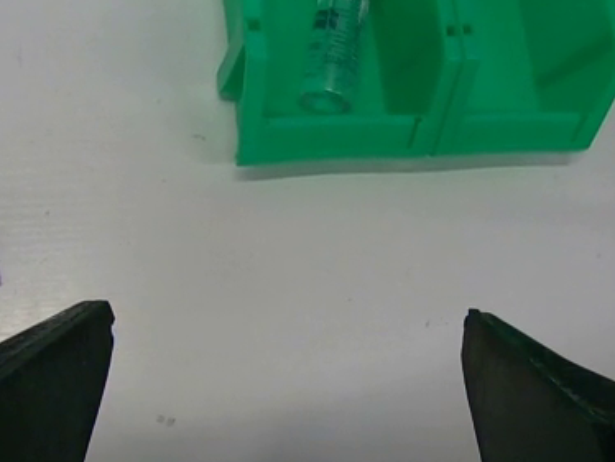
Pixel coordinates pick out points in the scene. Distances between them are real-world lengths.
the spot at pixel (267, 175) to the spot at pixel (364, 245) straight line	73 millimetres
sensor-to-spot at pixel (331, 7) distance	396 millimetres
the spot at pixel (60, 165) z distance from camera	351 millimetres
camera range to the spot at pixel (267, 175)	386 millimetres
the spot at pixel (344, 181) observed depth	401 millimetres
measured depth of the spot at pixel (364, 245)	394 millimetres
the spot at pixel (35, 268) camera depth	334 millimetres
